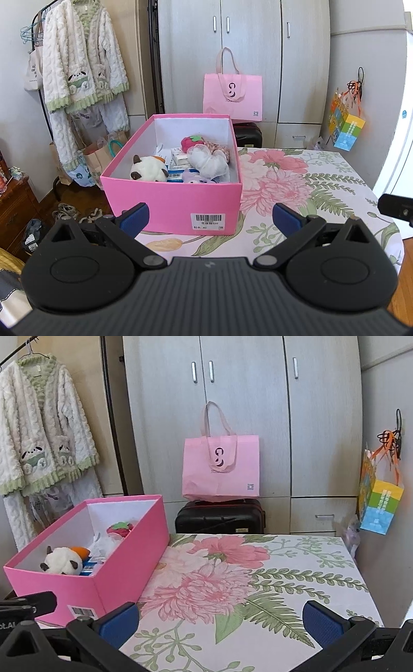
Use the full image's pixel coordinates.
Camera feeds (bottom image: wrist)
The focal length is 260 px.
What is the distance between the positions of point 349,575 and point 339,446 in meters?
0.820

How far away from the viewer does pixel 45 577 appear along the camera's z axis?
0.934ft

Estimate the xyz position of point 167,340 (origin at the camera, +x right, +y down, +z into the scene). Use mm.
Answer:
(-175, -722, 965)

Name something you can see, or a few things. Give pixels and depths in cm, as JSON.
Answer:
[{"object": "tablecloth", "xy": [285, 578], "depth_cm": 40.4}, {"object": "white plush", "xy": [61, 562], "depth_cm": 39.7}, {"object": "box", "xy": [119, 578], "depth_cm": 33.3}, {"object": "black suitcase", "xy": [219, 516], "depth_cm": 99.3}]

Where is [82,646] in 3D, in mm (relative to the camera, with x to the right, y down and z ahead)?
(-39, 42, 64)

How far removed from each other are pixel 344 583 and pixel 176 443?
0.933m

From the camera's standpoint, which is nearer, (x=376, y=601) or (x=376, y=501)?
(x=376, y=501)

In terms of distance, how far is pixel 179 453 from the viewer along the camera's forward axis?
114.5cm

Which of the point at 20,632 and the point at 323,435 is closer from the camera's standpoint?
the point at 20,632

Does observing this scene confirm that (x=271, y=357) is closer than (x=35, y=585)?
No

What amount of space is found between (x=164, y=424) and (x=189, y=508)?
1.274 feet

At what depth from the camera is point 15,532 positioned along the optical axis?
91.2 centimetres

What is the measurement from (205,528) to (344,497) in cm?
67.4

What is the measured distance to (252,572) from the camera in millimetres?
429

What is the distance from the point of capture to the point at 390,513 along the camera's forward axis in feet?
2.207

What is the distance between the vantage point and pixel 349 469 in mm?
1056

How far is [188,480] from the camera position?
1.046 m

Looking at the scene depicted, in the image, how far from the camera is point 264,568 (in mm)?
437
